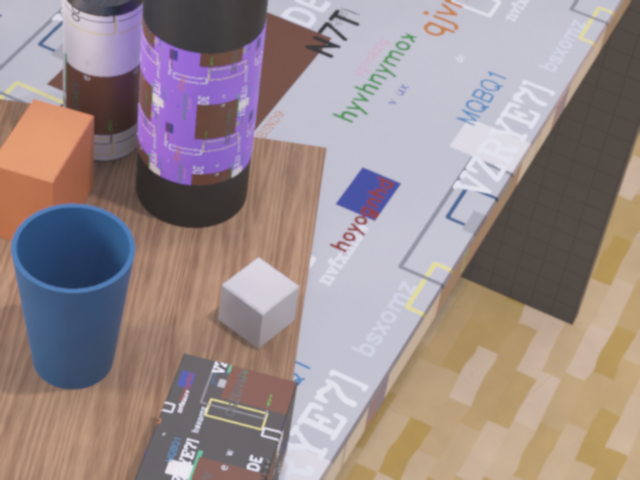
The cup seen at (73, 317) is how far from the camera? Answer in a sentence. The photo places the cup seen at (73, 317) at a depth of 924 millimetres.
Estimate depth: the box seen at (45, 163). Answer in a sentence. Along the camera's viewing axis, the box seen at (45, 163) is 1022 millimetres out.
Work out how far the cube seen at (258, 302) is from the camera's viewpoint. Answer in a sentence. The camera sees the cube seen at (258, 302) at a depth of 1002 millimetres.
